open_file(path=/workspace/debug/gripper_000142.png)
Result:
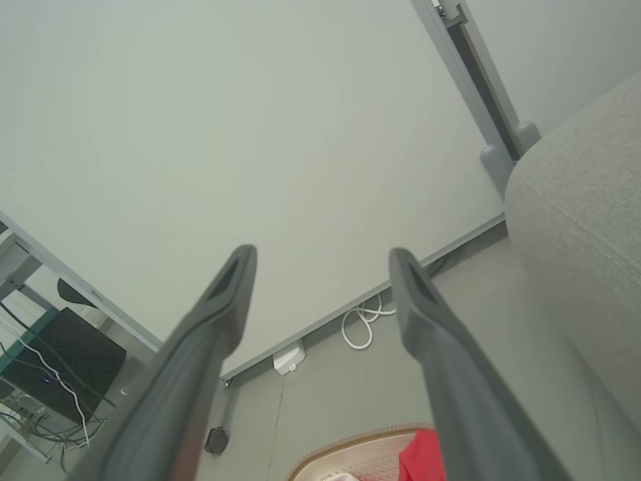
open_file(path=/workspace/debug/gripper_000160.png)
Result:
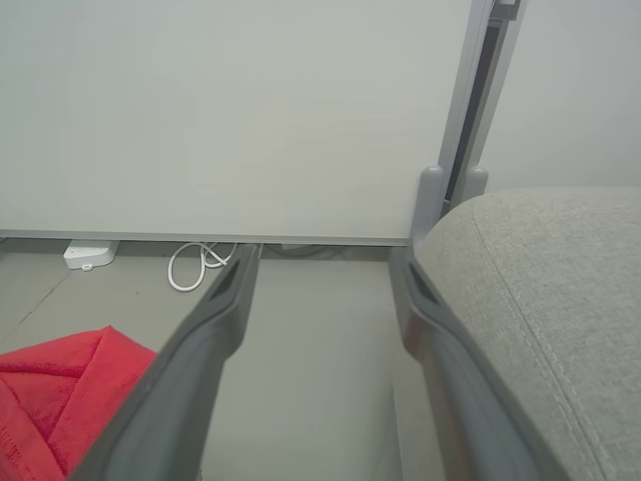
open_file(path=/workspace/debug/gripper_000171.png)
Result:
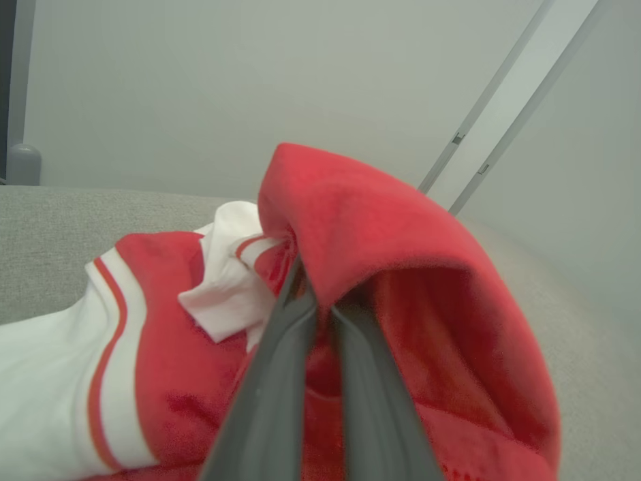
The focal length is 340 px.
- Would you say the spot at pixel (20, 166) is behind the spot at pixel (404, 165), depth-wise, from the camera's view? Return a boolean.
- False
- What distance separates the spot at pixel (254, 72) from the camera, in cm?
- Measured from the camera, the spot at pixel (254, 72) is 57.4cm away.
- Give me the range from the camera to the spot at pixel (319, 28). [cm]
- Seen from the camera, the spot at pixel (319, 28) lies at a depth of 58.5cm.
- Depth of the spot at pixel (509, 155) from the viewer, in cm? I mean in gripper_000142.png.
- The spot at pixel (509, 155) sits 69.7cm from the camera.
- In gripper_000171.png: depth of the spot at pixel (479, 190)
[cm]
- Relative to the camera, the spot at pixel (479, 190) sits at a depth of 109.7cm.
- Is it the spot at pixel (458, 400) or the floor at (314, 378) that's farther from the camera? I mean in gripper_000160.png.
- Of the spot at pixel (458, 400) and the floor at (314, 378), the more remote from the camera is the floor at (314, 378).
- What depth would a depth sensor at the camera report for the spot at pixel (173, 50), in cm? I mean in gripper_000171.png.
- The spot at pixel (173, 50) appears at a camera distance of 48.5cm.
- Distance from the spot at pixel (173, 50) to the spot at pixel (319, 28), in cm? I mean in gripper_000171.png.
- As the crow flies, the spot at pixel (319, 28) to the spot at pixel (173, 50) is 25.5cm.
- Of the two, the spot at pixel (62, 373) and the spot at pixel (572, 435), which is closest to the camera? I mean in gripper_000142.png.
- Between the spot at pixel (62, 373) and the spot at pixel (572, 435), the one closer to the camera is the spot at pixel (572, 435).
